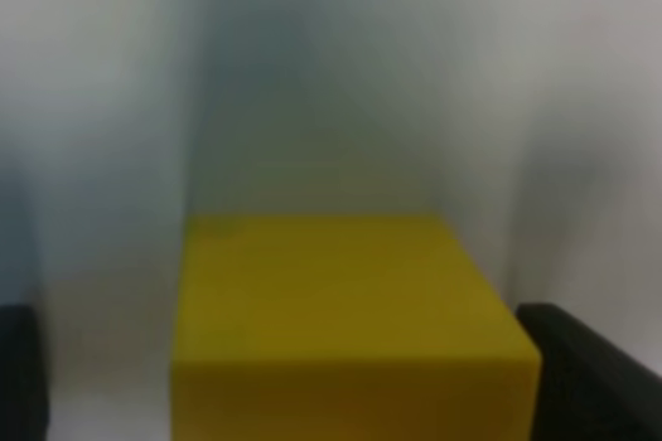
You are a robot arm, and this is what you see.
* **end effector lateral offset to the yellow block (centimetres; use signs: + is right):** +0.5
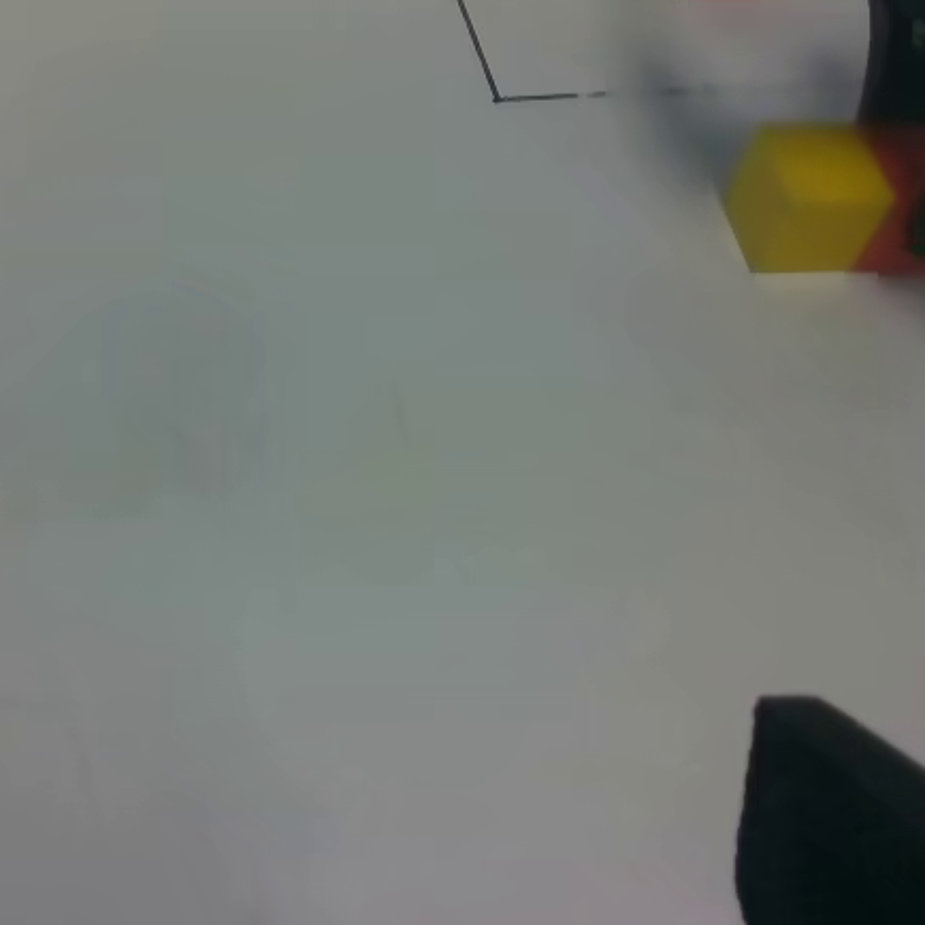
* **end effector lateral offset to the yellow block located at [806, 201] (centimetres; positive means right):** +17.3
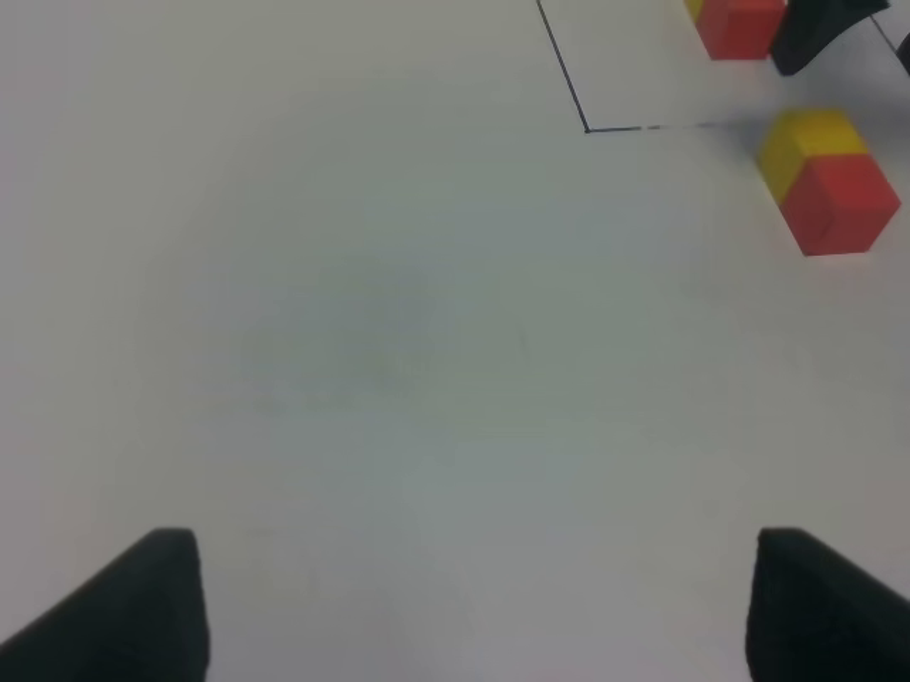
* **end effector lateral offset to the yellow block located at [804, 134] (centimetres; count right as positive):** +19.1
